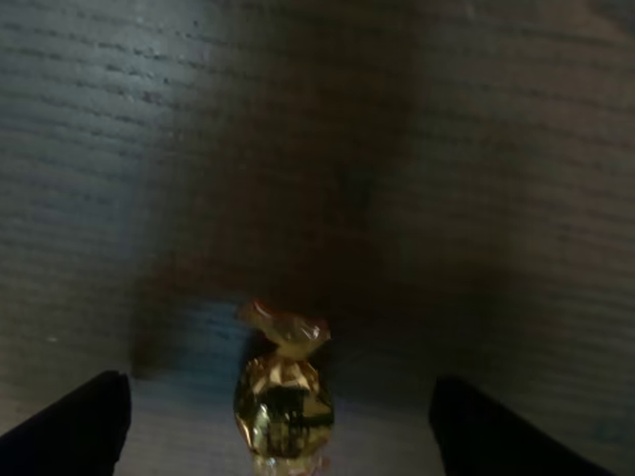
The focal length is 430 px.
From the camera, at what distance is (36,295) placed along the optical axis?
0.09 metres

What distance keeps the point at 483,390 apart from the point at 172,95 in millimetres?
100

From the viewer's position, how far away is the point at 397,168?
0.09m

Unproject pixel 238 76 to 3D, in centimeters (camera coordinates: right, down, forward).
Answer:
(-1.5, -3.1, 8.2)

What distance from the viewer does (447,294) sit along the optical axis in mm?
101

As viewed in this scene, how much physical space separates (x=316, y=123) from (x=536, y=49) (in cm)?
4.4

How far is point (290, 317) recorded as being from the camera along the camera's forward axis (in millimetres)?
93

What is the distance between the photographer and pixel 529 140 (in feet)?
0.30

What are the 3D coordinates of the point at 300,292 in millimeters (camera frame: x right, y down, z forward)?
(-4, 12, 98)

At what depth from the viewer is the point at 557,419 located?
0.12 metres

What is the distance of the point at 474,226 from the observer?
0.10m

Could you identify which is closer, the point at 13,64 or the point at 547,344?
the point at 13,64

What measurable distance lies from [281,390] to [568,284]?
69mm

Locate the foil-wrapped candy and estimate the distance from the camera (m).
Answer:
[282,396], 0.091 m

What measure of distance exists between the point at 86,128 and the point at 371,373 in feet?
0.28

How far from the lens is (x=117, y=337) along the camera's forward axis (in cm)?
9.9

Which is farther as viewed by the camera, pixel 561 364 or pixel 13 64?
pixel 561 364
